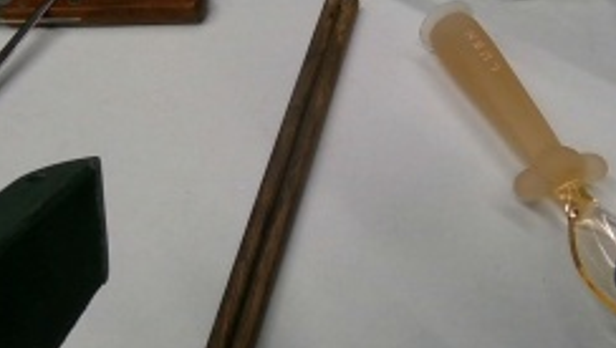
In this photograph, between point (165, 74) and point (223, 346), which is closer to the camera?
point (223, 346)

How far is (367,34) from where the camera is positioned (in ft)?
0.70

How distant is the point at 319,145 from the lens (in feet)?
0.60

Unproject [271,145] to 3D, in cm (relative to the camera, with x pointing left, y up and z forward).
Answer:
(1.2, 1.0, 18.5)

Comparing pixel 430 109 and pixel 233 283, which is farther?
pixel 430 109

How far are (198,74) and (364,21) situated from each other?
0.07 meters

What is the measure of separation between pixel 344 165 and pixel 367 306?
4.8 cm

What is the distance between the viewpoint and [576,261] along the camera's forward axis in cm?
14.3

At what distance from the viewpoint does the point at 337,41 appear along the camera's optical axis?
8.21 inches

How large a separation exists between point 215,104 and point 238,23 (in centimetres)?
4.9

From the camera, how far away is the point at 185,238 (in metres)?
0.17

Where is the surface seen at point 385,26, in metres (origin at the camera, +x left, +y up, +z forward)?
(-0.031, 0.059, 0.217)

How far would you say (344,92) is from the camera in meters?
0.20

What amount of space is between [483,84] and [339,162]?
53 millimetres

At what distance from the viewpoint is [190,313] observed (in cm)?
15.0

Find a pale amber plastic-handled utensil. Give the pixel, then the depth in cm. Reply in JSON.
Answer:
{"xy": [508, 102], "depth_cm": 16.9}

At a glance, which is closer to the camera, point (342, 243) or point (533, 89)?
point (342, 243)

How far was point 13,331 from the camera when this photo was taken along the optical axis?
6.8cm
